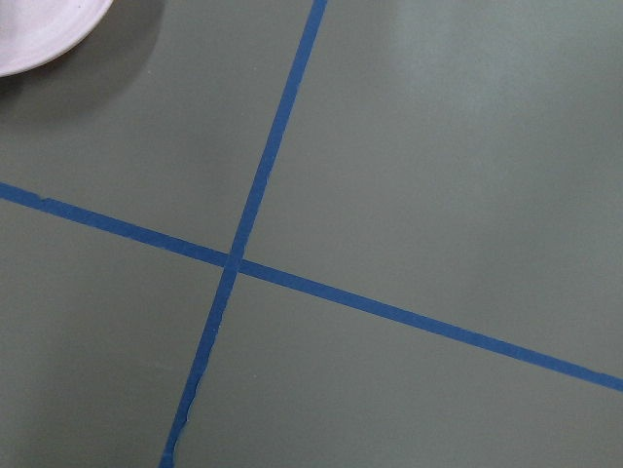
depth to point (x=438, y=14) = 35.9 centimeters.
point (x=111, y=346) depth value = 30.6 centimeters.
camera-to-point (x=54, y=78) distance = 30.6 centimeters.
